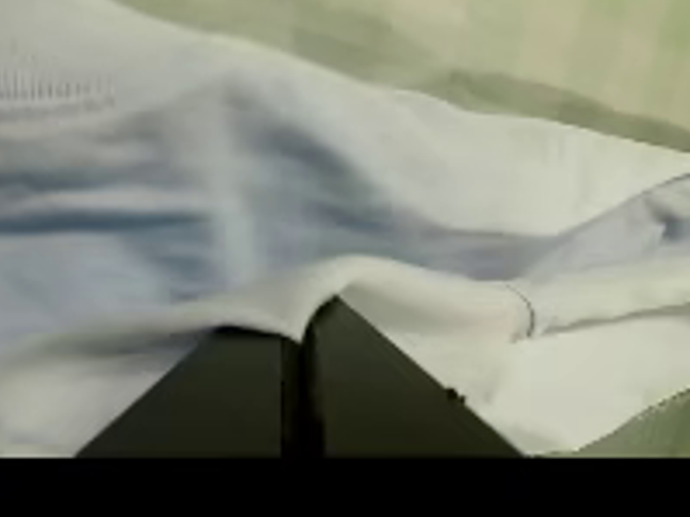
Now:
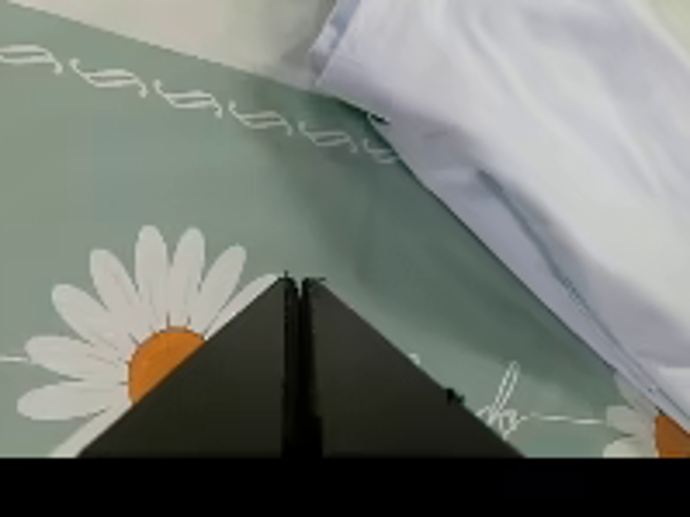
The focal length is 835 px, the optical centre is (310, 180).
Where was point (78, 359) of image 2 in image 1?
out of view
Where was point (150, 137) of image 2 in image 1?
out of view
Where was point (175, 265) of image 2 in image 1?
out of view
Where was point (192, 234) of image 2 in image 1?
out of view
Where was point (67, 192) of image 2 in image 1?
out of view
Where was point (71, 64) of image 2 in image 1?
out of view
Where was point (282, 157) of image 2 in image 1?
out of view
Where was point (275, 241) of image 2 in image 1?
out of view
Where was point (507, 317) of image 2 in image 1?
out of view
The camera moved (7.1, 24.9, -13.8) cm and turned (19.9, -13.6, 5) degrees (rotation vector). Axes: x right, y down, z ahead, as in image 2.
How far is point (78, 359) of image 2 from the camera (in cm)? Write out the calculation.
In image 1: out of view, so can't triangulate
Depth ≈ 31.3 cm
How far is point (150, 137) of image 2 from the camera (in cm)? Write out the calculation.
In image 1: out of view, so can't triangulate
Depth ≈ 33.3 cm
